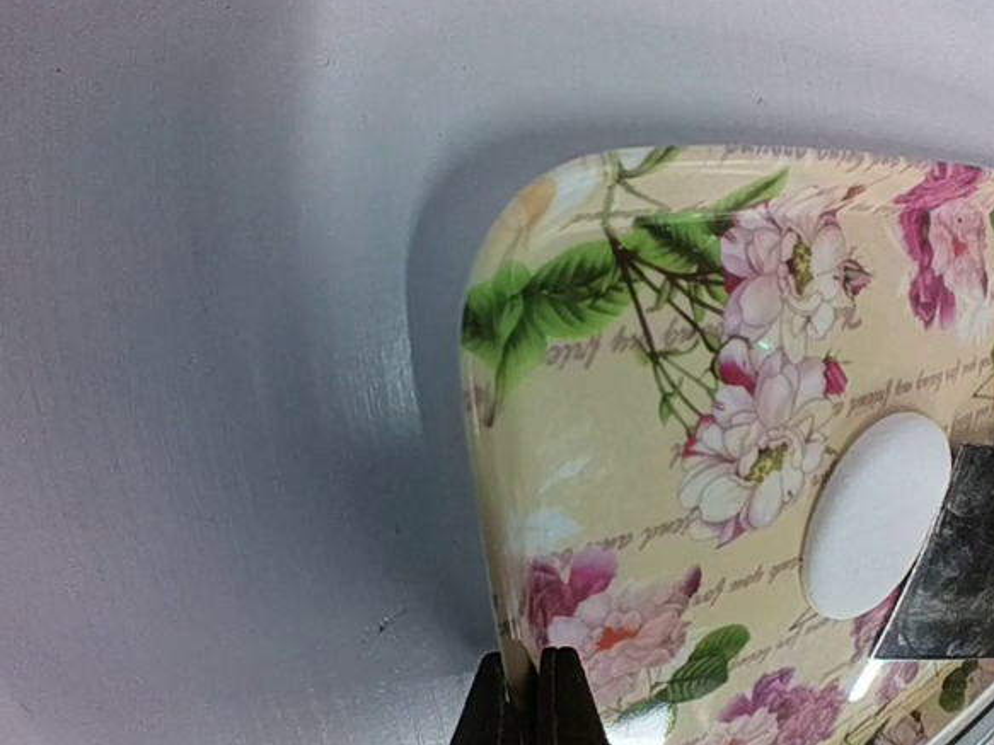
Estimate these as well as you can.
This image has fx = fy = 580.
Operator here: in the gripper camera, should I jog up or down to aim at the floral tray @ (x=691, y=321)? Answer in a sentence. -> Judging by the wrist camera, the tool tip reaches alignment with the floral tray @ (x=691, y=321) by moving up.
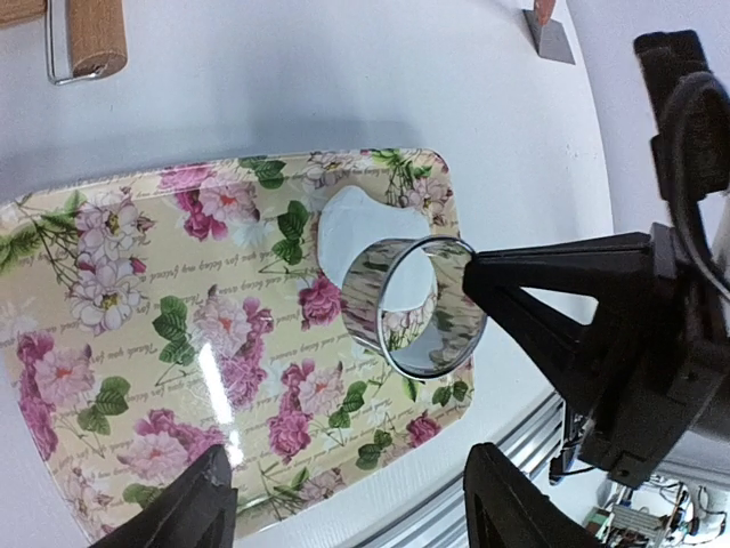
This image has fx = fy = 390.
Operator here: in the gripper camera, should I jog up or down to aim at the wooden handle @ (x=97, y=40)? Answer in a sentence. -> Judging by the wrist camera, the tool tip reaches alignment with the wooden handle @ (x=97, y=40) by moving up.
